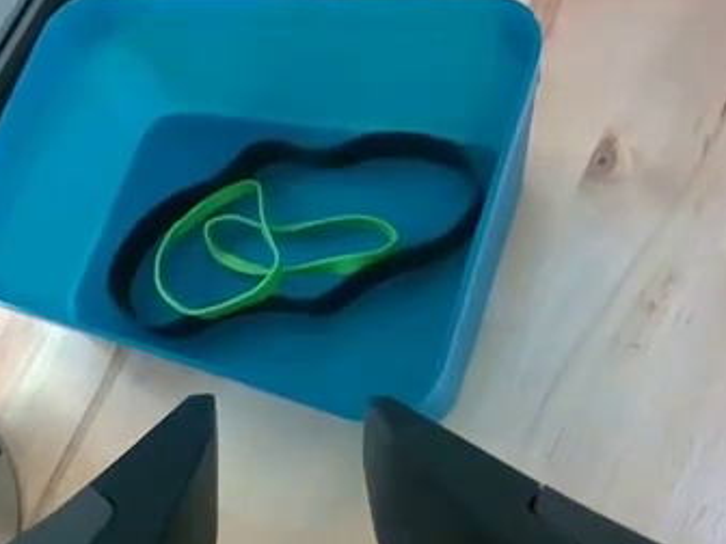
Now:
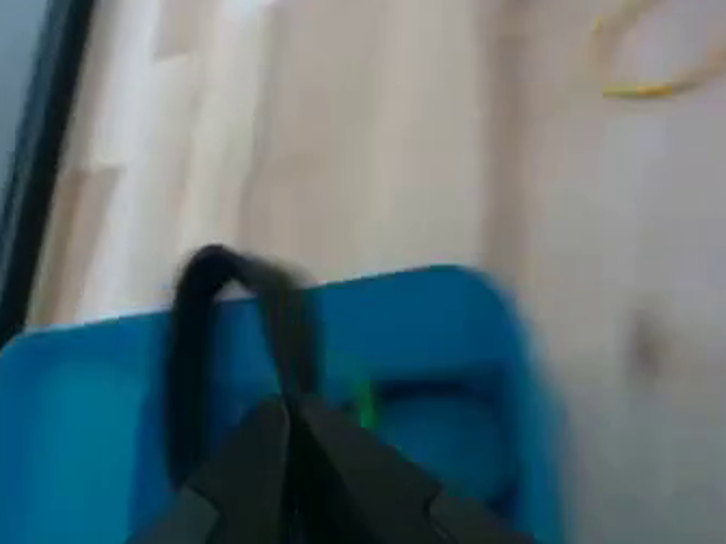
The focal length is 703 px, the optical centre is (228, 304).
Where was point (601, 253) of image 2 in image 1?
[602, 79]
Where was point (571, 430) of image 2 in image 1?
[526, 205]
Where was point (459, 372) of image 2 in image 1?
[453, 141]
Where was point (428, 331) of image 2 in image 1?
[451, 76]
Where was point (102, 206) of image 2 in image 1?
out of view
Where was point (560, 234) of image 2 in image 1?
[574, 58]
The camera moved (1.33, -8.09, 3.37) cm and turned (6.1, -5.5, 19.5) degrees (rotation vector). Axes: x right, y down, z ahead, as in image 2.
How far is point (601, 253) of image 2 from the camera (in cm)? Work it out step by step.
In image 1: (602, 79)
Lens distortion: small
Without the rotation = (602, 79) rotated by (-6.1, 5.5, -19.5) degrees = (588, 25)
Parallax in y = 25 − 253 = -228 px
Pixels from centre = 25 − 304 = -279 px
Depth = (focal length × move down − pixels from centre × move ahead) ÷ parallax = (703 × (-8.09) − (-279) × 3.37) ÷ (-228) = (-5687.27 − (-940.23)) ÷ (-228) = -4747.04 ÷ (-228) = 20.8 cm
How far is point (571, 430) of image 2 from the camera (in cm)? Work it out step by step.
In image 1: (526, 205)
Lens distortion: small
Without the rotation = (526, 205) rotated by (-6.1, 5.5, -19.5) degrees = (562, 169)
Parallax in y = 169 − 430 = -261 px
Pixels from centre = 169 − 304 = -135 px
Depth = (focal length × move down − pixels from centre × move ahead) ÷ parallax = (703 × (-8.09) − (-135) × 3.37) ÷ (-261) = (-5687.27 − (-454.95)) ÷ (-261) = -5232.32 ÷ (-261) = 20.0 cm
